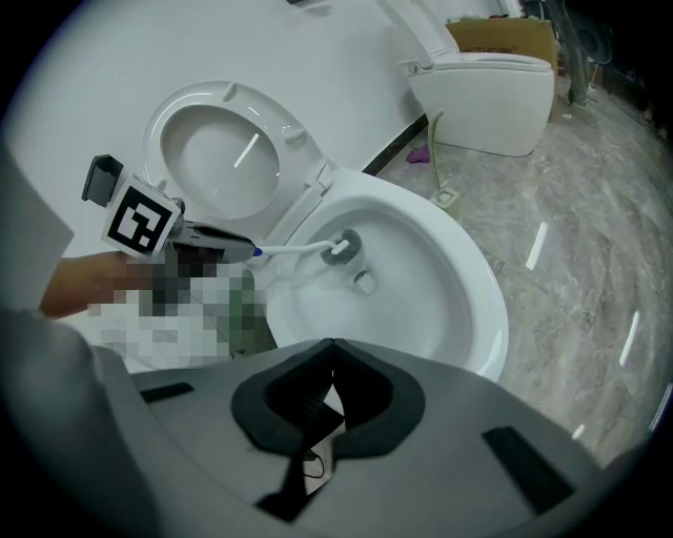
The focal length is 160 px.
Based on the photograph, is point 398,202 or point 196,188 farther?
point 196,188

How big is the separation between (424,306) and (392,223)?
6.80 inches

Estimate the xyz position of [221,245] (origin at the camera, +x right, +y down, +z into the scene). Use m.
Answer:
(-0.146, -0.024, 0.177)

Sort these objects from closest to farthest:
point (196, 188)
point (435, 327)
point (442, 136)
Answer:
point (435, 327)
point (196, 188)
point (442, 136)

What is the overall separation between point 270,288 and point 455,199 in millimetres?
644

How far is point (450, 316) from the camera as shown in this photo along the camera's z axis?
19.4 cm

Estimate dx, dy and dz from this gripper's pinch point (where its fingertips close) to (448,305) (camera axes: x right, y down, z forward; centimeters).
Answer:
(17.5, 0.8, 9.8)

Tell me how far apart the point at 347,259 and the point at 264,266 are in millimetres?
216

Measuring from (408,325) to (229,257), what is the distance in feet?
1.093

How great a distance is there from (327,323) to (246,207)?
1.099ft

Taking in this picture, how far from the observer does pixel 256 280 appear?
0.398 meters

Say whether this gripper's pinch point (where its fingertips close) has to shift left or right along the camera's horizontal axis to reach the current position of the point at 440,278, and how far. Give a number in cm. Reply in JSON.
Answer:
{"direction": "right", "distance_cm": 17.2}

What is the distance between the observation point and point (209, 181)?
0.956 feet

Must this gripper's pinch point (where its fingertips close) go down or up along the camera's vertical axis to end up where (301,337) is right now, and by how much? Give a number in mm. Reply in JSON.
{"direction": "down", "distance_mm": 78}

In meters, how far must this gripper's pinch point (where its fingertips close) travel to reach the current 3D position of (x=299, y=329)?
0.207

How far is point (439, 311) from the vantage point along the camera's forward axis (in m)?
0.234

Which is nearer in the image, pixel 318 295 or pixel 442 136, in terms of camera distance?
pixel 318 295

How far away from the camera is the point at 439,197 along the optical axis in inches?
19.41

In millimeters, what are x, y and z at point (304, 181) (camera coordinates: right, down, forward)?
(-74, -200, 353)

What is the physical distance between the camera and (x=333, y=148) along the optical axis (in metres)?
0.706

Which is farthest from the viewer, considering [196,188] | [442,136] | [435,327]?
[442,136]

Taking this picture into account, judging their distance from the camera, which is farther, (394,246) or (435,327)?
(394,246)

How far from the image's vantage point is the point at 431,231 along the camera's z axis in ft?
0.623

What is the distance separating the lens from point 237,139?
27.8 cm

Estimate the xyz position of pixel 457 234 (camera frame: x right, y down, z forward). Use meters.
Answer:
(0.150, -0.036, 0.166)

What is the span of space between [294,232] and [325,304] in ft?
0.660

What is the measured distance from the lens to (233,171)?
30.8cm
